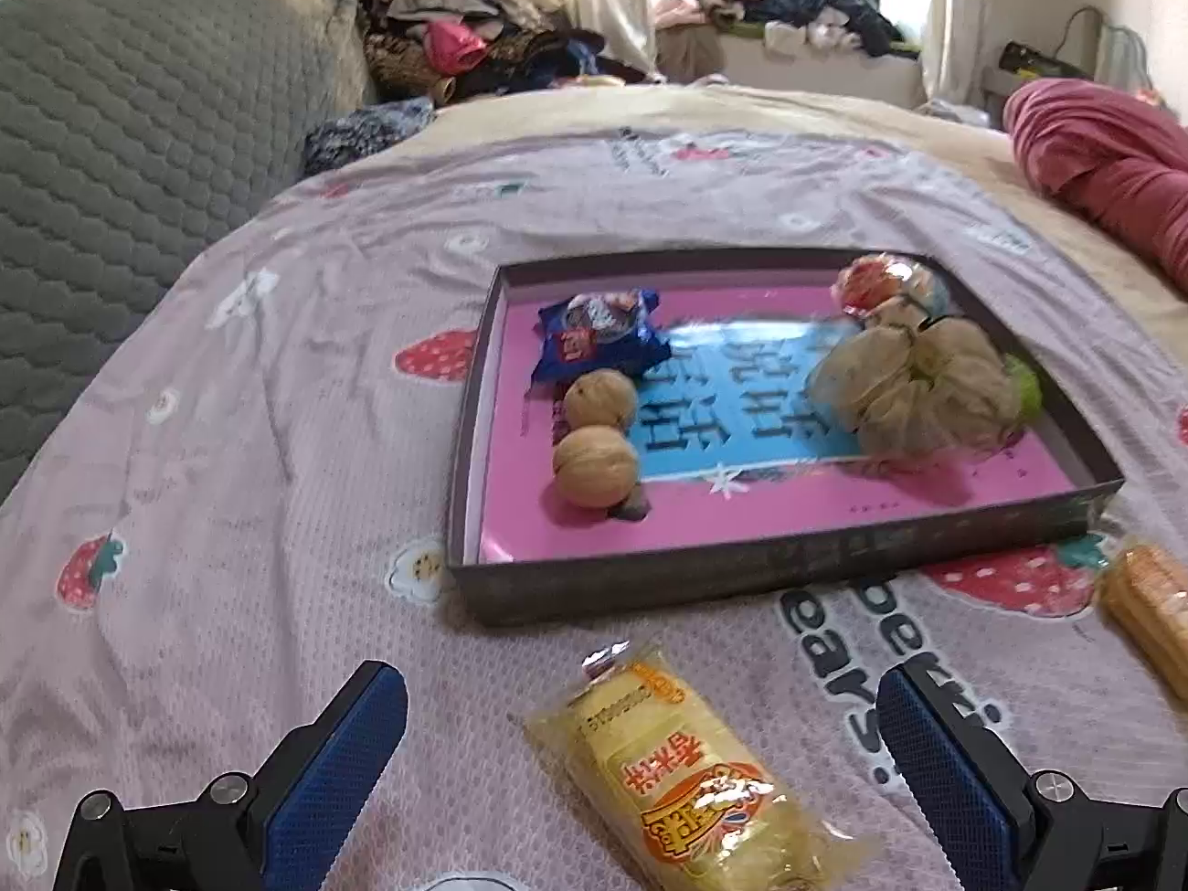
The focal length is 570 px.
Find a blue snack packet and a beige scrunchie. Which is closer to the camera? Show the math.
Blue snack packet: pixel (597, 330), depth ~ 27.6 cm
Beige scrunchie: pixel (921, 389), depth ~ 22.4 cm
Compare the depths: 22.4 < 27.6
Closer to the camera: beige scrunchie
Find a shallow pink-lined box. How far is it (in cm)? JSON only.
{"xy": [510, 590], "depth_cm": 18.9}
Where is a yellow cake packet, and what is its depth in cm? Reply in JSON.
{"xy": [697, 800], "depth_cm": 13.0}
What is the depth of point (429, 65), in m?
1.116
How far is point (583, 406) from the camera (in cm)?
24.3
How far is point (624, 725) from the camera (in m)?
0.147
